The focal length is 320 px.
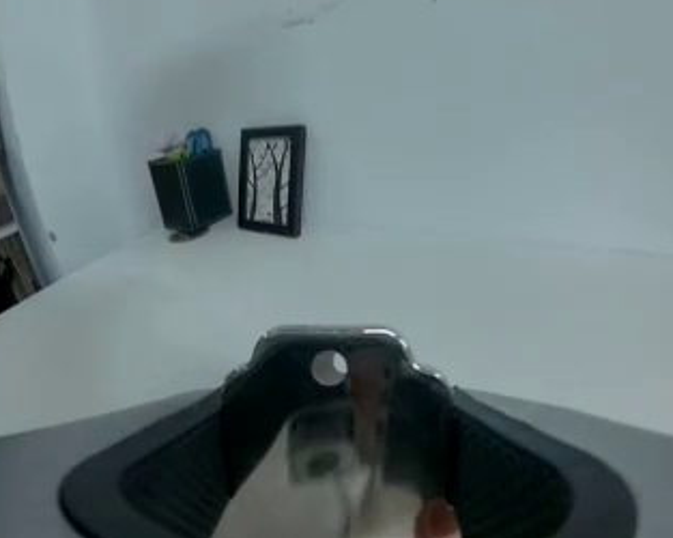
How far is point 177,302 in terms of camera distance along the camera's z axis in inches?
13.27

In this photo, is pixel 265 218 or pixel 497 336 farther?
pixel 265 218

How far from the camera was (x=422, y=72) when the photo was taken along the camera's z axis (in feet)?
1.031

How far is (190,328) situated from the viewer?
0.984 feet

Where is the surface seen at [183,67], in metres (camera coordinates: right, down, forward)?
(-0.254, -0.326, 0.444)

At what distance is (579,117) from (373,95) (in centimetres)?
23.2

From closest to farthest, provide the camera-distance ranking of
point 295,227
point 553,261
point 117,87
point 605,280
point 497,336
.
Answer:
point 497,336 < point 605,280 < point 553,261 < point 295,227 < point 117,87

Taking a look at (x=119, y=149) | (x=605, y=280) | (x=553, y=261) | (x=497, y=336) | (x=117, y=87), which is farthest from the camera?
(x=119, y=149)

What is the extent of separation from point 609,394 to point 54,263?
956 mm

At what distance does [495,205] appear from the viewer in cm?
35.3

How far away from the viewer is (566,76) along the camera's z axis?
0.253 m

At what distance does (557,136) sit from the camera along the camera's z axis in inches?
11.27

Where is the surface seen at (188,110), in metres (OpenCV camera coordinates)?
(-0.253, -0.263, 0.481)

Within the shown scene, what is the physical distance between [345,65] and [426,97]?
0.355 ft

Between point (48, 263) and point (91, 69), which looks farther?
point (48, 263)

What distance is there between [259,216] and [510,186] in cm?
33.6

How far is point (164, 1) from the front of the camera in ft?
1.298

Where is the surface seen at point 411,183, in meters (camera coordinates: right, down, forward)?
(0.093, -0.104, 0.385)

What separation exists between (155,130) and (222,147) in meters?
0.179

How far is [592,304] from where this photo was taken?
0.256 m

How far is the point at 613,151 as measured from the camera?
0.871 feet

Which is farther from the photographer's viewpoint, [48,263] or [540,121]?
[48,263]

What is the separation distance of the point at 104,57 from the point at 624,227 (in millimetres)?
939
